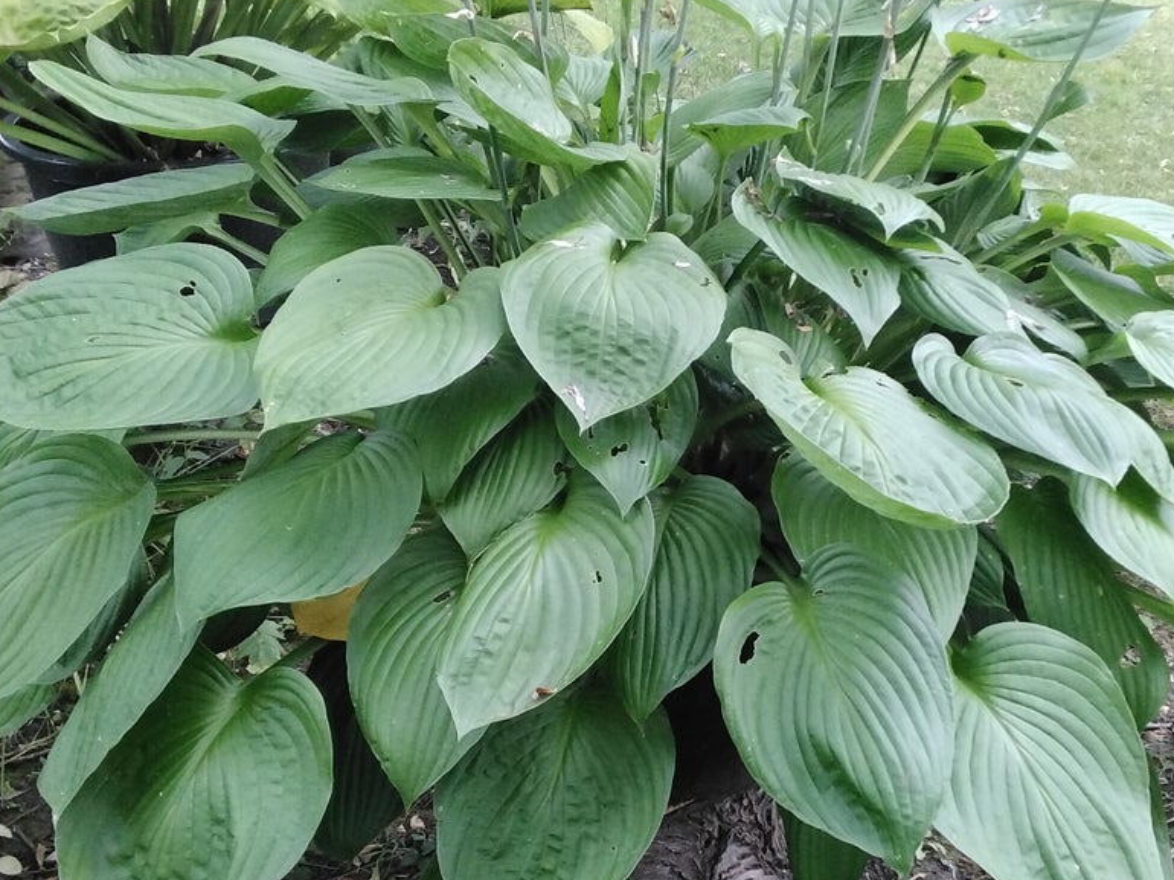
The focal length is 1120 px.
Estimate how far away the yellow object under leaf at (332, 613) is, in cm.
111.8
